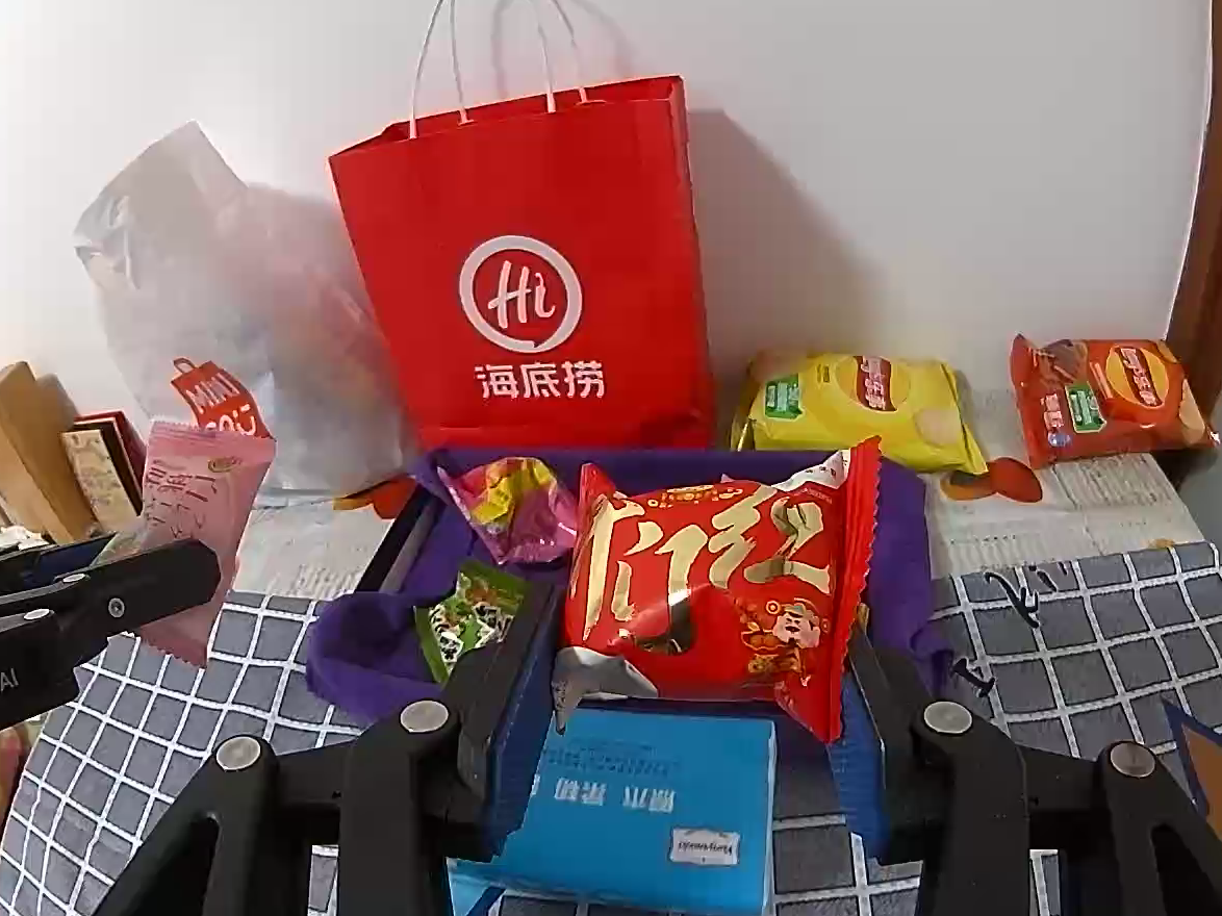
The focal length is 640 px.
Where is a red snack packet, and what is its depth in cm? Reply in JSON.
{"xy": [722, 589], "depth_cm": 9.6}
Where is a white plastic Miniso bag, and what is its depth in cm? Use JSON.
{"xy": [236, 317], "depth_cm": 36.2}
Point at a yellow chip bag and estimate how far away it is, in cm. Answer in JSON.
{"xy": [832, 397], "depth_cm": 46.4}
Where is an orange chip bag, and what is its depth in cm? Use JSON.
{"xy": [1092, 397], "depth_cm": 44.3}
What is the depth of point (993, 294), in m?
0.491
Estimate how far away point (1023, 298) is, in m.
0.490
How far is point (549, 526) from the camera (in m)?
0.382
